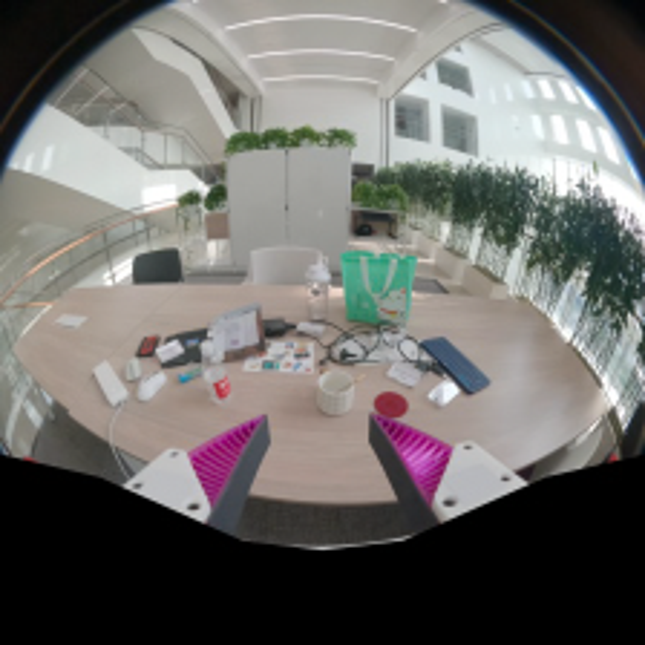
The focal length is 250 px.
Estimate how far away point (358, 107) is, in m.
5.559
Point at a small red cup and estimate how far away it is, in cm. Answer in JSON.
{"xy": [393, 410], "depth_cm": 58.9}
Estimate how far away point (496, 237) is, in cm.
242.6
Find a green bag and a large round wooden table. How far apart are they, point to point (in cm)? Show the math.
Green bag: pixel (378, 283), depth ≈ 85.5 cm
Large round wooden table: pixel (303, 447), depth ≈ 49.8 cm
Offset across the image ≈ 46.8 cm
Depth offset = 85.5 − 49.8 = 35.7 cm
Total distance = √(offset across the image² + depth offset²) = √(46.8² + 35.7²) = 58.9 cm
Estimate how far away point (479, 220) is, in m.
2.731
